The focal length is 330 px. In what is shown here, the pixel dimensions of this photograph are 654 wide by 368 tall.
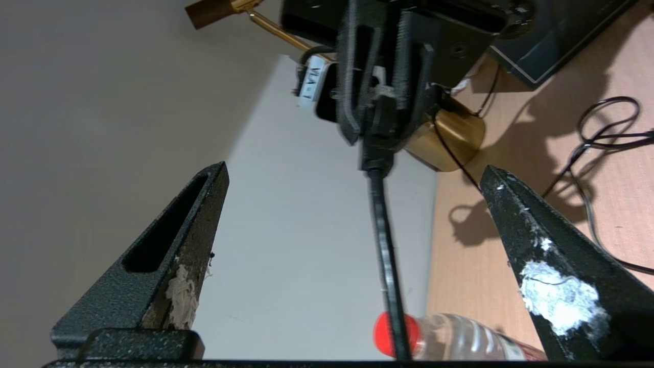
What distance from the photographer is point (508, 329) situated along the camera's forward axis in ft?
1.29

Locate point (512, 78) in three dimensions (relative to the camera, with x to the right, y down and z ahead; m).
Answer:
(0.342, -0.202, 0.607)

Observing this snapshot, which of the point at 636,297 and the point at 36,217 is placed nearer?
the point at 636,297

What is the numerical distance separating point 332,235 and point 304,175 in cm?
10.6

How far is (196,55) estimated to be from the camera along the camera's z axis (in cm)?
53.5

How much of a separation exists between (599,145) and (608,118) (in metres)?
0.04

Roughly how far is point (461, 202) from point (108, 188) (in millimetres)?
525

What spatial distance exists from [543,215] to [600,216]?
1.151 feet

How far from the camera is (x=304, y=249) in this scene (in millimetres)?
484

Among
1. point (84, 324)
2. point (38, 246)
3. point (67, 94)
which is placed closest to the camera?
point (84, 324)

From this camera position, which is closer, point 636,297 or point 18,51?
point 636,297

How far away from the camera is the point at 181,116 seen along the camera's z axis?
48.3cm

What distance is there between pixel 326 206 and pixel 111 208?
290mm

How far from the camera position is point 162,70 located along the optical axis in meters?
0.50

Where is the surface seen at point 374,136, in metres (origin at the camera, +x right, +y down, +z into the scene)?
(0.019, -0.021, 0.132)

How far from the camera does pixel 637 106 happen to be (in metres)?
0.38

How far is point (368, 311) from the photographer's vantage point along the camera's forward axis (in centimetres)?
48.9

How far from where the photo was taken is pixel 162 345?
6.1 cm

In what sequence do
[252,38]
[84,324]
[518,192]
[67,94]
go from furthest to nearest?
[252,38] → [67,94] → [518,192] → [84,324]

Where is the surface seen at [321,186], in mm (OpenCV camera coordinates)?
(-7, -4, 541)

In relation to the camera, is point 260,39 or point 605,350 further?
point 260,39

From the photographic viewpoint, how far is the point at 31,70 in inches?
16.17

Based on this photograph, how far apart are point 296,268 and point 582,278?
16.27 inches
